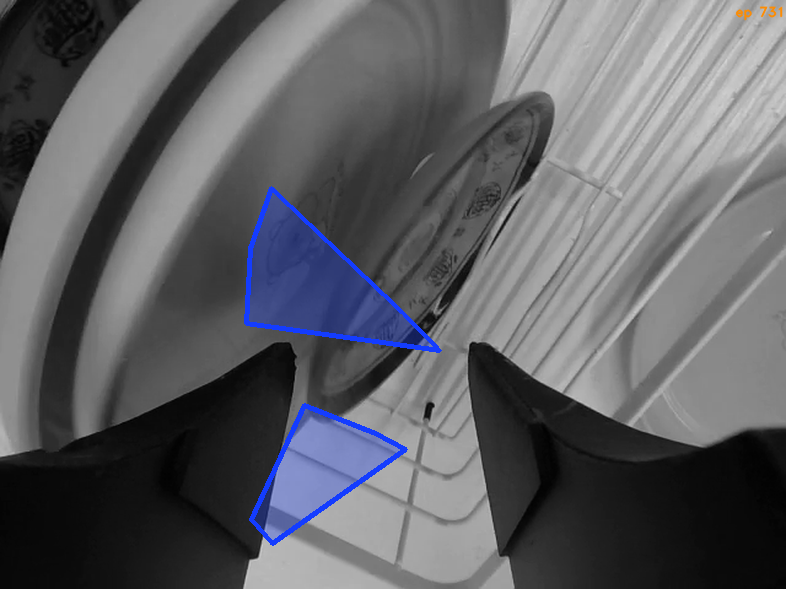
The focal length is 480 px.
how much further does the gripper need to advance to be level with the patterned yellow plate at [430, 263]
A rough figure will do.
Approx. 6 cm.
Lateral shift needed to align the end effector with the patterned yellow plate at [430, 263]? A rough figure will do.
Right by 2 cm.
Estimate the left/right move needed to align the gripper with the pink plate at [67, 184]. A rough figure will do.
Left by 5 cm.
